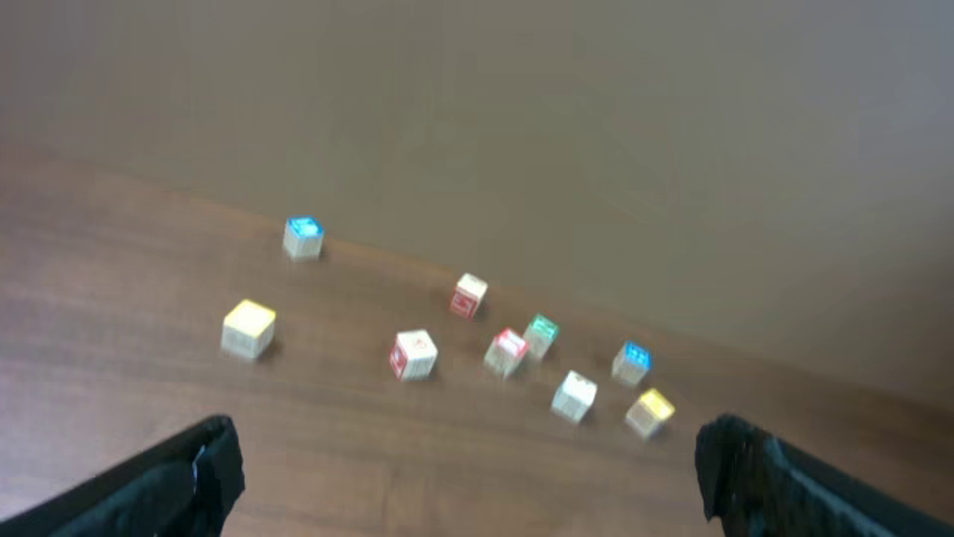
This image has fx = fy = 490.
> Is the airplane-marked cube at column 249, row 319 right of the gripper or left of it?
Left
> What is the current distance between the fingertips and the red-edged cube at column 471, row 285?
Approximately 446 mm
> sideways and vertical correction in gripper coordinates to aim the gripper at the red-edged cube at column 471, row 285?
7 mm left; 181 mm down
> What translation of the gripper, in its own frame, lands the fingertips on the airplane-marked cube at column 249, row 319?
184 mm left; 135 mm down; 260 mm forward
